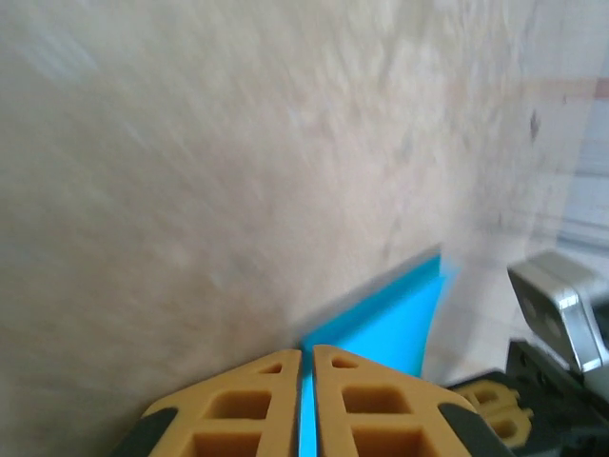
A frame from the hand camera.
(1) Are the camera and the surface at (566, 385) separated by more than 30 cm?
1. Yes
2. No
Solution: 2
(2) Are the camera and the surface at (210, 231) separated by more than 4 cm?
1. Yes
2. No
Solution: 1
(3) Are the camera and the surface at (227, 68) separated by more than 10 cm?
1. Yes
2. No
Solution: 2
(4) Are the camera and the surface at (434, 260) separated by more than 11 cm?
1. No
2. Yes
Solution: 2
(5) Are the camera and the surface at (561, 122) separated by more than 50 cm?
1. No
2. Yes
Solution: 1
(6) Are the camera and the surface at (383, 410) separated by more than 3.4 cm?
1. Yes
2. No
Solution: 1
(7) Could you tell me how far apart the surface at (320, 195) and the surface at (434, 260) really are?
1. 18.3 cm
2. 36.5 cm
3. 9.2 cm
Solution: 3
